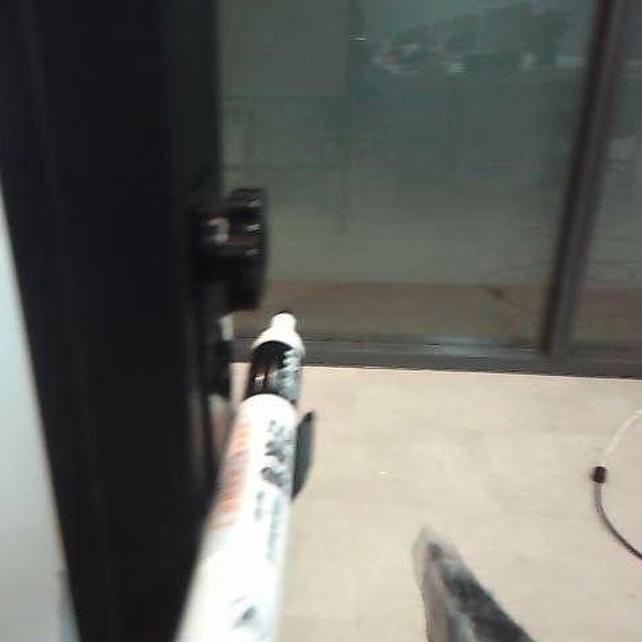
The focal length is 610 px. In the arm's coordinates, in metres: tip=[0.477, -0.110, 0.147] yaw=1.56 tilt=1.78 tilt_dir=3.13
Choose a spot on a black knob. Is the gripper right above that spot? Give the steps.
Black knob: pixel (236, 246)
Where the gripper would land: (194, 588)
Gap right in the image ≈ 0.007 m
Gap up in the image ≈ 0.021 m
Image right, in the arm's axes = (cos(yaw), sin(yaw)) = (cos(1.56), sin(1.56)) = (0.011, 1.000)
Image up, in the arm's axes = (-sin(yaw), cos(yaw)) = (-1.000, 0.011)
Move = gap right · image right + gap up · image up = 0.007 · (0.011, 1.000) + 0.021 · (-1.000, 0.011) = (-0.021, 0.007) m
Goal = tip + move = (0.477, -0.110) + (-0.021, 0.007) = (0.456, -0.103) m
Length of the move = √((-0.021)² + 0.007²) = 0.022 m
Lined up (within 0.02 m)? 0.022 ≥ 0.02, so no
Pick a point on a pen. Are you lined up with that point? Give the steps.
Pen: pixel (256, 496)
Where the gripper would land: (194, 588)
Gap right in the image ≈ 0.010 m
Gap up in the image ≈ 0.018 m
Image right, in the arm's axes = (cos(yaw), sin(yaw)) = (cos(1.56), sin(1.56)) = (0.011, 1.000)
Image up, in the arm's axes = (-sin(yaw), cos(yaw)) = (-1.000, 0.011)
Move = gap right · image right + gap up · image up = 0.010 · (0.011, 1.000) + 0.018 · (-1.000, 0.011) = (-0.018, 0.010) m
Goal = tip + move = (0.477, -0.110) + (-0.018, 0.010) = (0.459, -0.100) m
Length of the move = √((-0.018)² + 0.010²) = 0.021 m
Lined up (within 0.02 m)? 0.021 ≥ 0.02, so no
